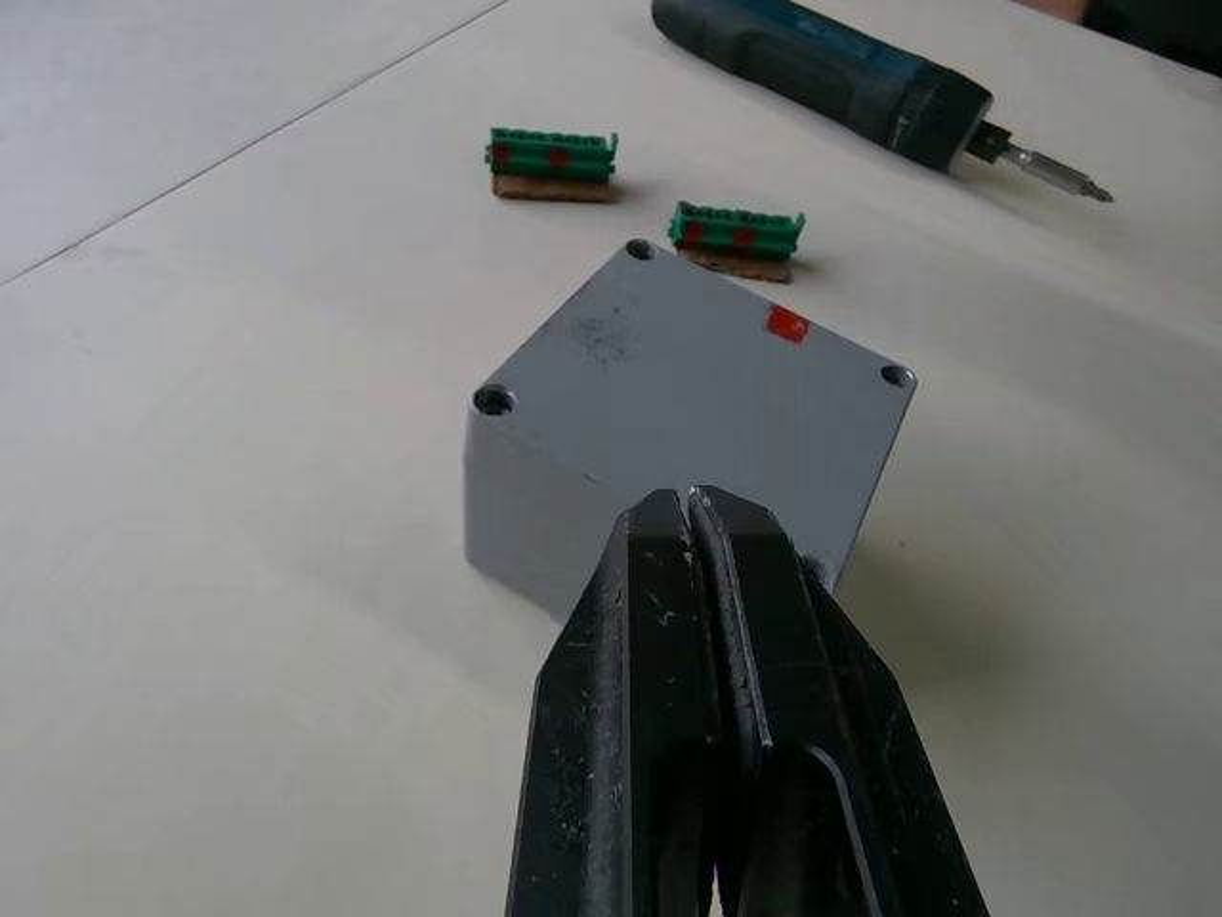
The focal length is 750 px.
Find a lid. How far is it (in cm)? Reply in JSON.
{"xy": [695, 363], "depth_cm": 15.9}
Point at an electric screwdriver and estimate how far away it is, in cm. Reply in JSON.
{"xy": [841, 75], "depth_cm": 33.2}
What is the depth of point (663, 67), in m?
0.351
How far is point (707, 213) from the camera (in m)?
0.265
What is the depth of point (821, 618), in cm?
6.9
